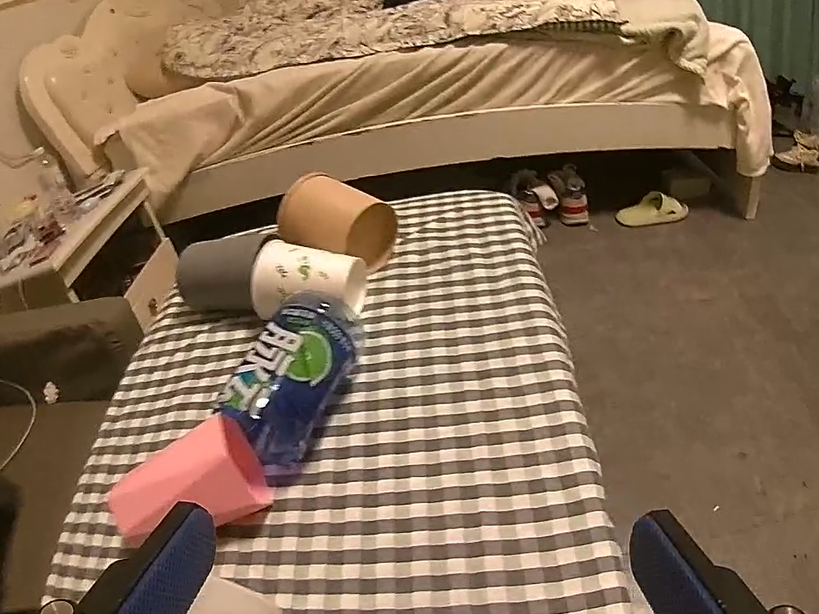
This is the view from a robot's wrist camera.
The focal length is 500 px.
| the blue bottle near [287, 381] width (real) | 63 millimetres. |
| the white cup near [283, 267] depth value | 390 millimetres. |
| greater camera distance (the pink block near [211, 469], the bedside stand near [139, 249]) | The bedside stand. |
